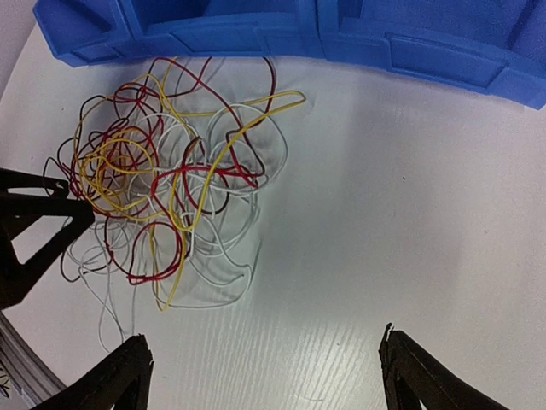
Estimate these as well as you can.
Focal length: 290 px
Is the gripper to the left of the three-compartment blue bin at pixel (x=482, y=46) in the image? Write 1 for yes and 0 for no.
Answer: 1
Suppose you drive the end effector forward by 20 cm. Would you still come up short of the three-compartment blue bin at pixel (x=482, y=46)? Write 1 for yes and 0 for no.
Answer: 0
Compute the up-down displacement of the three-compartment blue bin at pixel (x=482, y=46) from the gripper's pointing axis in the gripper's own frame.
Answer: 11.6 cm up
